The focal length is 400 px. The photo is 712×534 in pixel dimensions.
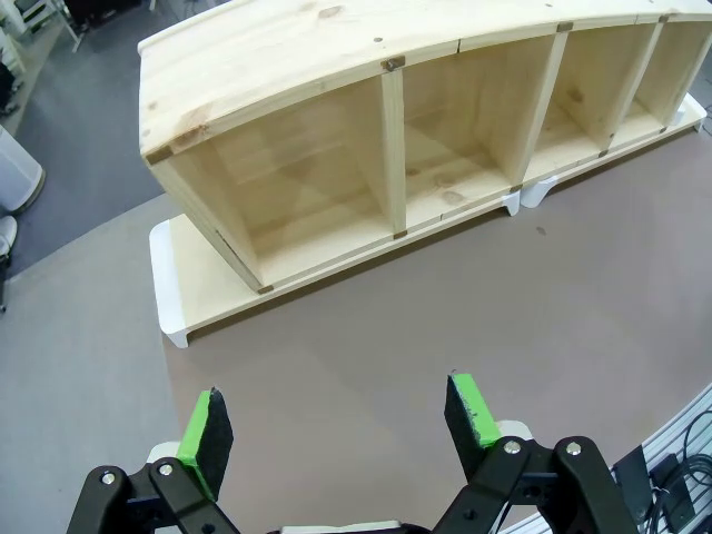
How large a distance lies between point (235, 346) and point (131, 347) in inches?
13.06

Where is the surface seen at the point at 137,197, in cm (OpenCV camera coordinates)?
(-69.5, -24.0, 114.2)

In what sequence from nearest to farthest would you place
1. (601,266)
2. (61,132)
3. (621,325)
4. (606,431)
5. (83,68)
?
(606,431), (621,325), (601,266), (61,132), (83,68)

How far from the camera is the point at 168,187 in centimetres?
31.6

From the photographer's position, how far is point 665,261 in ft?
1.72

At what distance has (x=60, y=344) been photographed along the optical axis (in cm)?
72.9

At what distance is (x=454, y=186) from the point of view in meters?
0.54

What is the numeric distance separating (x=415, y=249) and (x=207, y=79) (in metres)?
0.38

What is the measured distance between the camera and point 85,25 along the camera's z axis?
1.99 m

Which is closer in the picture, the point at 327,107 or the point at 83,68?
the point at 327,107

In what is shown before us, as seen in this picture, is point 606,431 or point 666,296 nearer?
point 606,431

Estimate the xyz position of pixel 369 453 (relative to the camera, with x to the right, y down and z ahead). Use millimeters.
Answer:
(18, 226, 472)

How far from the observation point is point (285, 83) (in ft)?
0.93

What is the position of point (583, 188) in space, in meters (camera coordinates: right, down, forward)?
(0.384, -0.142, 0.595)

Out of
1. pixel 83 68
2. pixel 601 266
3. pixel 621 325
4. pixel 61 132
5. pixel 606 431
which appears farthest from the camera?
pixel 83 68

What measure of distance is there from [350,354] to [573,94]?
53.5cm

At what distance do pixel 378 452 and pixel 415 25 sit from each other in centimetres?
47.1

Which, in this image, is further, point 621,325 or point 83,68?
point 83,68

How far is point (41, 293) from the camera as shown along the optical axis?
0.80m

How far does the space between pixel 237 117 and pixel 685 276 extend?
0.69 m

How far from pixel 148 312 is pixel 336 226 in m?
0.47

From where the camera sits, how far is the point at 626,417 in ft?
1.44

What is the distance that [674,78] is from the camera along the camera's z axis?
0.48 meters
